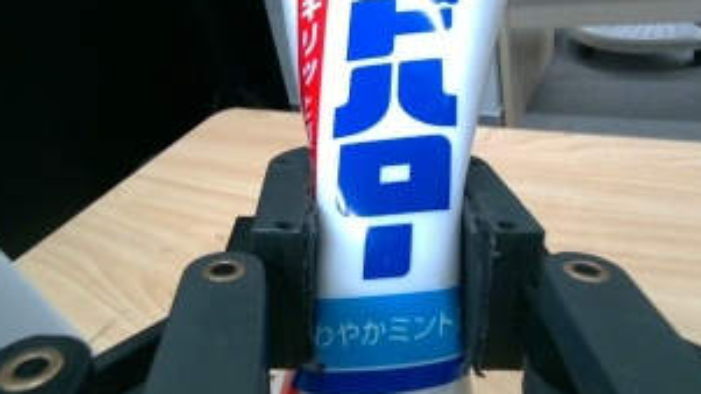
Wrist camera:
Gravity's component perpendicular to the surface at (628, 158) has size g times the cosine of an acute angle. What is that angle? about 0 degrees
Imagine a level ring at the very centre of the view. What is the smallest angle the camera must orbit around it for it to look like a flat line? about 35 degrees
